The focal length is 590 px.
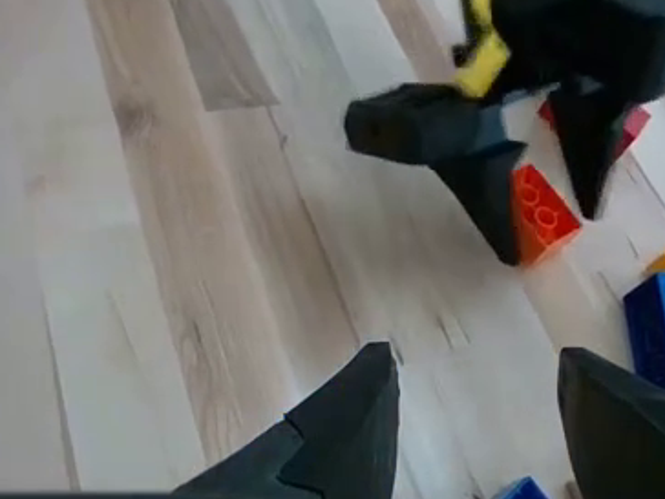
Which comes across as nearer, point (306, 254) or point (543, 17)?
point (543, 17)

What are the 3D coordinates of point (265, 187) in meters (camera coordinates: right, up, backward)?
(-0.032, 0.032, -0.314)

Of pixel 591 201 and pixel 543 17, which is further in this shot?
pixel 591 201

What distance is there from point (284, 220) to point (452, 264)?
0.090 metres

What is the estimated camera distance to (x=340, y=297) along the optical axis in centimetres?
29.0

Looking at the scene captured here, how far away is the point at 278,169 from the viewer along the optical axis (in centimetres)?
32.2

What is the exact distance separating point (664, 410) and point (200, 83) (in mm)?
314

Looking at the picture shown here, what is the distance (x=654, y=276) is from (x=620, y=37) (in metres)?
0.142

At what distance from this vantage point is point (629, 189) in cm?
36.3

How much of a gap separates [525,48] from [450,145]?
2.13 inches

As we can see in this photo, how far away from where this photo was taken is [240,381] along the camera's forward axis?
0.262m

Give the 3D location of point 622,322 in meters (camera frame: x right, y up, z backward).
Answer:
(0.161, -0.041, -0.310)

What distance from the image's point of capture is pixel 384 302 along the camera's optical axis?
0.292 metres

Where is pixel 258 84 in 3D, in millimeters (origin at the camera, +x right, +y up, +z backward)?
(-40, 93, -349)

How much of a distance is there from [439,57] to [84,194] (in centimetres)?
23.0

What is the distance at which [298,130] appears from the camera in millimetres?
338

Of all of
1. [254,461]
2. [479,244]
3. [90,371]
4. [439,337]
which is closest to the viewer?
[254,461]

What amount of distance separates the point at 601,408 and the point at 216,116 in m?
0.288

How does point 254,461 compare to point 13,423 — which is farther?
point 13,423

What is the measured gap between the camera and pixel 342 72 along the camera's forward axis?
1.204 feet

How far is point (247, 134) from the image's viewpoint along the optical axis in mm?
329

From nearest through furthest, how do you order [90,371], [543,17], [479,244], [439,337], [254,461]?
[254,461] < [543,17] < [90,371] < [439,337] < [479,244]

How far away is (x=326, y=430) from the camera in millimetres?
73
